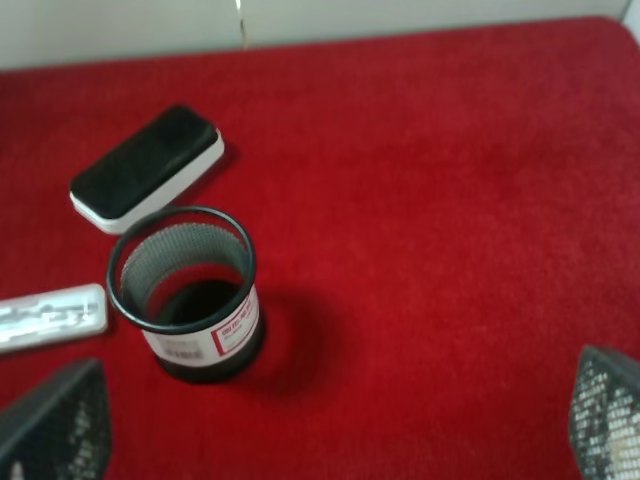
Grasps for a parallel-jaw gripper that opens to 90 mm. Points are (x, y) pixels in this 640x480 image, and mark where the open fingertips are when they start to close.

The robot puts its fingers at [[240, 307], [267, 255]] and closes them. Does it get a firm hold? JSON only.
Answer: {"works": false, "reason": "finger_hits_object"}

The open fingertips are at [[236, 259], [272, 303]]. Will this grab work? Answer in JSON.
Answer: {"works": false, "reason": "finger_hits_object"}

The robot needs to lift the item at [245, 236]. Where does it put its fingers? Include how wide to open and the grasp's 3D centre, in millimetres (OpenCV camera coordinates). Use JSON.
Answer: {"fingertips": [[114, 340], [263, 326]], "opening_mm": 90, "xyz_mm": [-78, 55, 369]}

